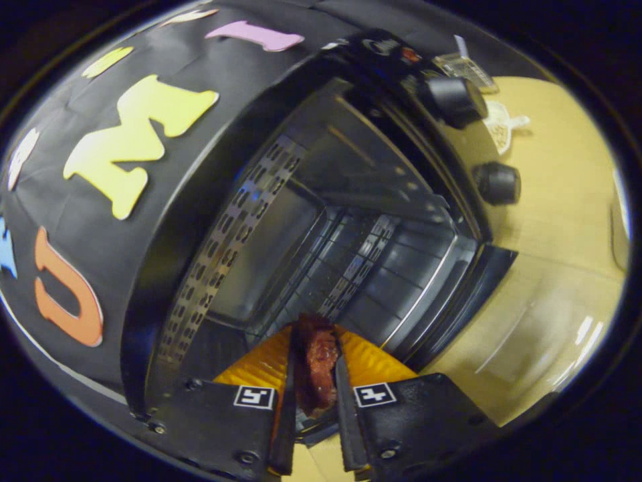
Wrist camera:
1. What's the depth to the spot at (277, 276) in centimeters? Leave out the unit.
28.6
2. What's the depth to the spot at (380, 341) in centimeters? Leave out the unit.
13.3
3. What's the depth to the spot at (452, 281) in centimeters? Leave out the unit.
12.5
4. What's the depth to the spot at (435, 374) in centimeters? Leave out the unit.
5.9
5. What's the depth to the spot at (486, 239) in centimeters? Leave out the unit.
12.0
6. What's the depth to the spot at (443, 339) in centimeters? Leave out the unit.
11.4
